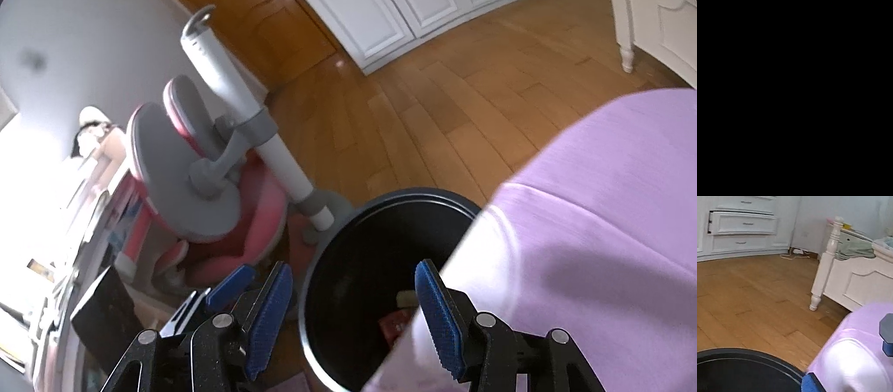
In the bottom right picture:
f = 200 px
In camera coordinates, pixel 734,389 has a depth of 12.6 in.
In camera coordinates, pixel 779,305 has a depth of 56.2 in.
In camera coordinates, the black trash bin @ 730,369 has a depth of 12.1 in.
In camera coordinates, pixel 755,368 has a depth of 12.5 in.
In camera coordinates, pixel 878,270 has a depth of 46.1 in.
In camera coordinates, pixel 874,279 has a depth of 47.4 in.
